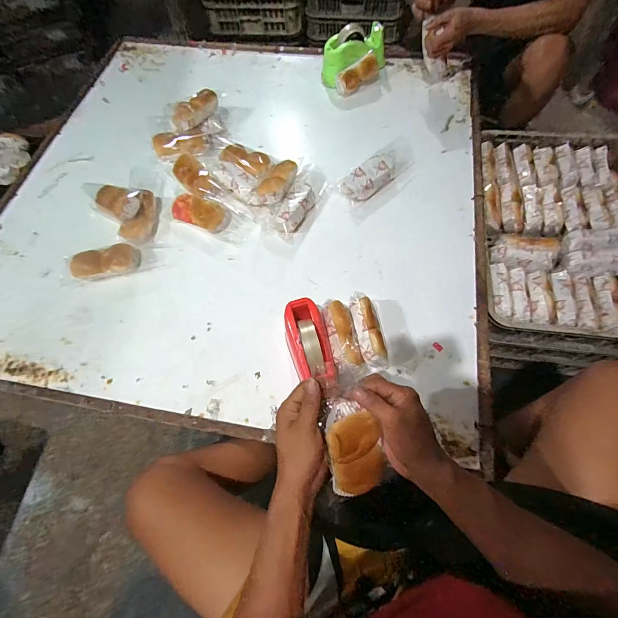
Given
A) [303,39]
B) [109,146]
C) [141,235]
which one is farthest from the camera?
[303,39]

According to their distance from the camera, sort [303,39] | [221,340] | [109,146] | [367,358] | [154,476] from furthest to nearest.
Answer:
[303,39], [109,146], [221,340], [367,358], [154,476]

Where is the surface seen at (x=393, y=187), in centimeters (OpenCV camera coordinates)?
(21.9, -31.2, 87.8)

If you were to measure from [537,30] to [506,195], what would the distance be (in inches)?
20.63

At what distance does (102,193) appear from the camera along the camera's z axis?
817mm

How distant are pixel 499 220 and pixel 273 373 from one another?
71.1 cm

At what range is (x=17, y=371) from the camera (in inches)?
28.30

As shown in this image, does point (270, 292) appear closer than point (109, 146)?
Yes

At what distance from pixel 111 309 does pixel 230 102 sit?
0.769m

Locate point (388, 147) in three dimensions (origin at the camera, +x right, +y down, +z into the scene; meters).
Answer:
(0.225, -0.455, 0.962)

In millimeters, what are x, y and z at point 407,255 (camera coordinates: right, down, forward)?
(225, -122, 778)

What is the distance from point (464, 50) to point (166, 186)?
1.029 meters

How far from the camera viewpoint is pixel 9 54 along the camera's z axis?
172.9cm

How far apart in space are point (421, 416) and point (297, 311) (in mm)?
305

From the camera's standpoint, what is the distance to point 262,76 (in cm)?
116.2

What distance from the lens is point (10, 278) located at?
2.638 feet

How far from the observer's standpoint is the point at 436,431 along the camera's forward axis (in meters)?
0.635

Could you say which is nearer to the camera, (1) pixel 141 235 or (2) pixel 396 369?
(2) pixel 396 369

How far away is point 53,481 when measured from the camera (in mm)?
927

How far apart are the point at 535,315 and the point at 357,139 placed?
66.8 centimetres

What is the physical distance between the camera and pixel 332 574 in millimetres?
463

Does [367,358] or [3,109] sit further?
[3,109]

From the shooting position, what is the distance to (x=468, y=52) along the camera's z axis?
1095 millimetres
